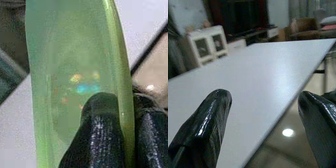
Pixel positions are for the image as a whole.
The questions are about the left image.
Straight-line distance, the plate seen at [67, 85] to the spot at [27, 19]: 5.8 cm.
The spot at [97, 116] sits 7.0 cm from the camera.
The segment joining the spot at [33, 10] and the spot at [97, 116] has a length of 12.8 cm.
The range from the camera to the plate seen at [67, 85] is 17.3 cm.
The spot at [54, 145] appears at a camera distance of 19.4 cm.
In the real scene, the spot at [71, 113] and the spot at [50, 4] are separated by 6.7 cm, point to point.
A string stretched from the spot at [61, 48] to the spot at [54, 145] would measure 7.1 cm.
